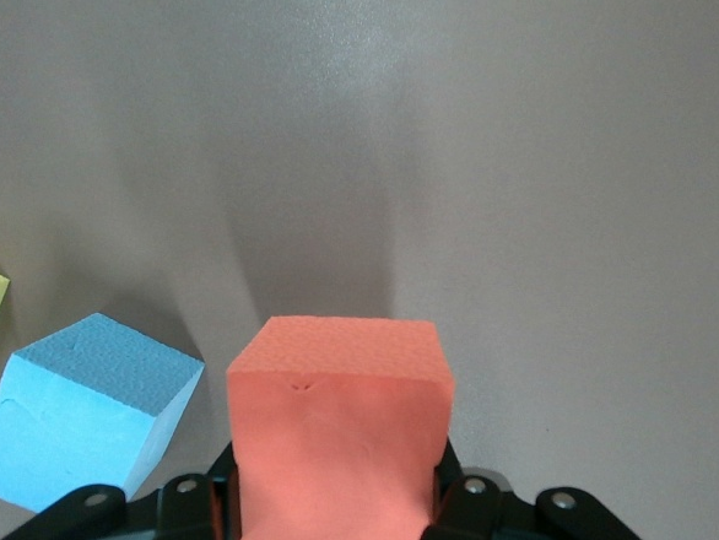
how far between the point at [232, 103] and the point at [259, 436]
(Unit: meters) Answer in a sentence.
The distance of the point at [232, 103] from the point at [259, 436] is about 0.159 m.
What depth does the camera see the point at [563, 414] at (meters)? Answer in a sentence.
From where the picture was taken, the point at [563, 414] is about 0.244 m away.
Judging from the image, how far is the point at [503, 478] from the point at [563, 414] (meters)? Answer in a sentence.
The distance separating the point at [503, 478] and the point at [563, 414] is roughly 0.047 m.
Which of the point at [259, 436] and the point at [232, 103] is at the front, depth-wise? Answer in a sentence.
Of the two, the point at [259, 436] and the point at [232, 103], the one nearest the camera is the point at [259, 436].
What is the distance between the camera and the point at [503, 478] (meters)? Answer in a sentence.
The range from the camera to the point at [503, 478] is 0.249 m.
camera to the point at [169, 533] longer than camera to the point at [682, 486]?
no
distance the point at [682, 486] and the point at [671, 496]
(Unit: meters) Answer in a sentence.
Between the point at [682, 486] and the point at [671, 496], the distance is 0.008 m.
